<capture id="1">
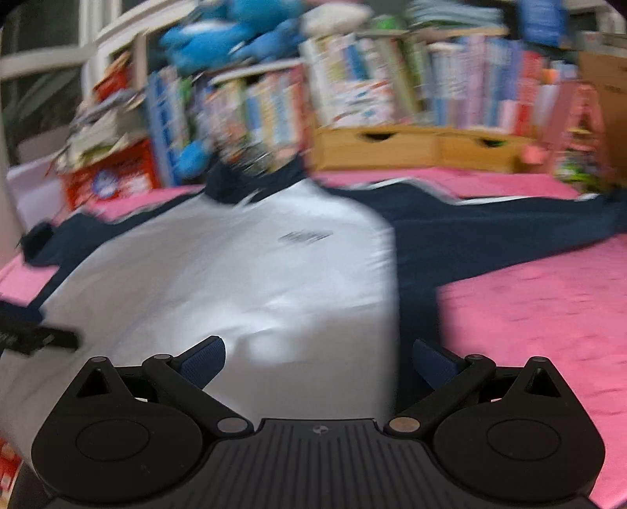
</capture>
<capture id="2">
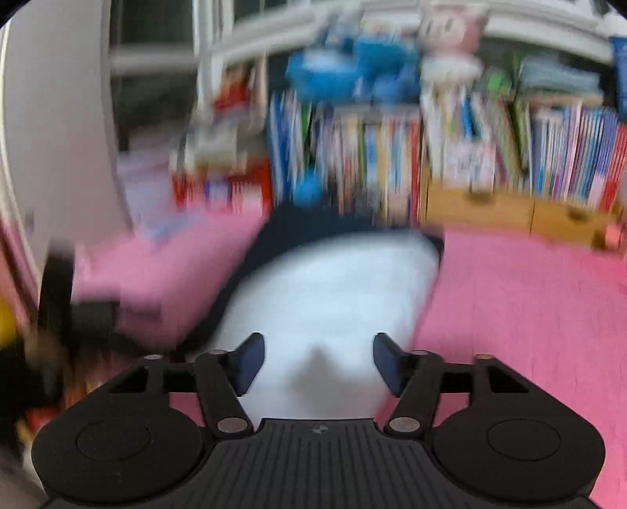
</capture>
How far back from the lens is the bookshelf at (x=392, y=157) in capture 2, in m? 0.606 metres
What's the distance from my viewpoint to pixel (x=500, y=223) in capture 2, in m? 0.520 metres
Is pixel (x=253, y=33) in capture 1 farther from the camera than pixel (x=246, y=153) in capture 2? No
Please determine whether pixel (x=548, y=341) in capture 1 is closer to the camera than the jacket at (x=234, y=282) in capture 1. Yes
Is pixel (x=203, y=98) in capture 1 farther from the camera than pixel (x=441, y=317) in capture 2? Yes
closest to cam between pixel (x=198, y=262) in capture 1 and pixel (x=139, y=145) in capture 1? Pixel (x=198, y=262) in capture 1
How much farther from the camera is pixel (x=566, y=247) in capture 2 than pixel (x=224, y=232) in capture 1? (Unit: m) 0.112 metres
